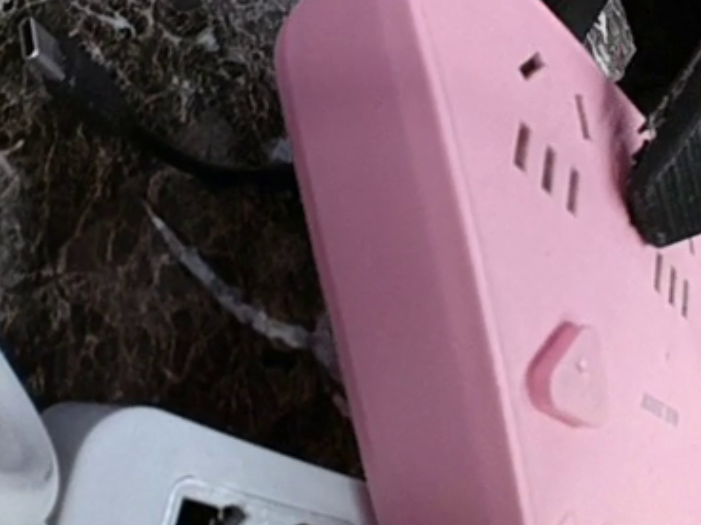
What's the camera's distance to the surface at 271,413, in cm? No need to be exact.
Approximately 13cm
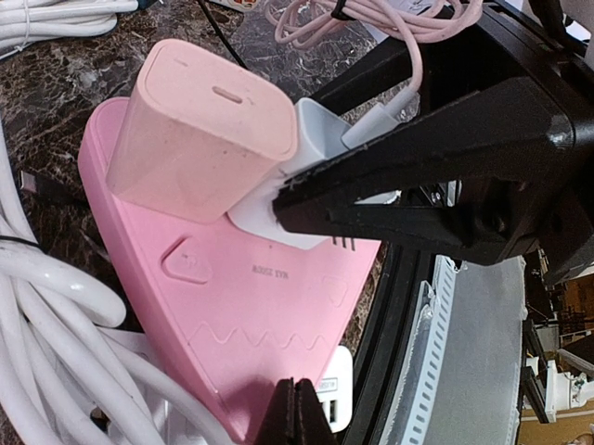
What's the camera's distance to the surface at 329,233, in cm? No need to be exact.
Approximately 10cm
